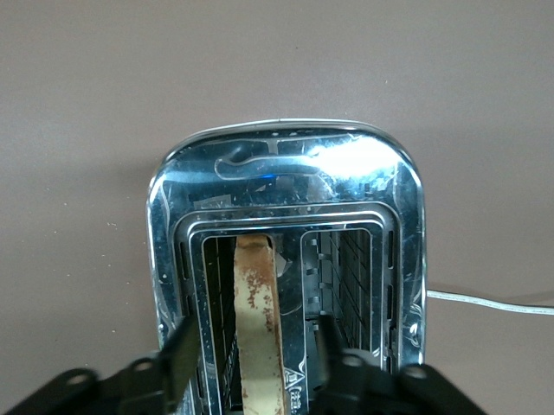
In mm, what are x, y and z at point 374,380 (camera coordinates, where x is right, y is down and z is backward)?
(31, 56, -108)

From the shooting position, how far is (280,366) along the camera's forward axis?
0.502 ft

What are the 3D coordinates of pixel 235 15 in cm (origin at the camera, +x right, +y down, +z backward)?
(-4.2, -18.4, -31.5)

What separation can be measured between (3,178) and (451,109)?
1.524 ft

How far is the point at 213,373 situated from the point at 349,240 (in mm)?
124

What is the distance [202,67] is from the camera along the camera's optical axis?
324 millimetres

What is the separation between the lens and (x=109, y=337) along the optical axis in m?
0.384

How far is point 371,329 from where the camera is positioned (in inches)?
7.66

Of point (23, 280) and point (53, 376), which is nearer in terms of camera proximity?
point (23, 280)

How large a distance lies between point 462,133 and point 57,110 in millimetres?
408

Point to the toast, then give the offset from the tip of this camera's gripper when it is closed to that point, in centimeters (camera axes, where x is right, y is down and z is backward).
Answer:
[256,319], offset (0.1, -1.1, 1.6)

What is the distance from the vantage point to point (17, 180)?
0.346 meters

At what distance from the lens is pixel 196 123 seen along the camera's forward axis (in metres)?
0.335

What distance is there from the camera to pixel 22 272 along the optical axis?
367 millimetres

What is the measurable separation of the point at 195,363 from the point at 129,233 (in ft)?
0.796

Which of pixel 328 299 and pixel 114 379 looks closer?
pixel 114 379

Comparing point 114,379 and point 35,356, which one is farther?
point 35,356

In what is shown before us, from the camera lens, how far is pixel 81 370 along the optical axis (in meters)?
0.109
